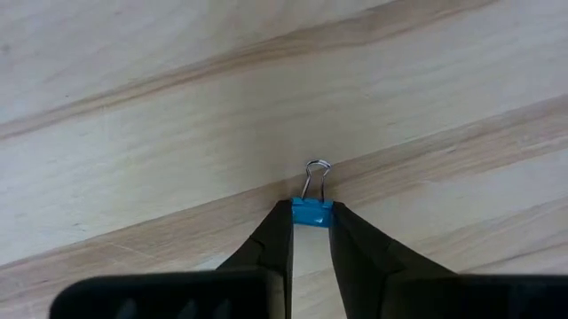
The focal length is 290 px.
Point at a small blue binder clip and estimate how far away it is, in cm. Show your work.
Position in the image: (311, 208)
Edge pixels: (312, 160), (312, 225)
Size in pixels = 225 - 160 = 65 px
Actual size ~ 2.3 cm
Depth = focal length * actual size / size in pixels = 290 * 2.3 / 65 = 10.3 cm
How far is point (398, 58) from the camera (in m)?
0.09
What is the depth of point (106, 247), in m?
0.10
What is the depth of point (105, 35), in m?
0.08
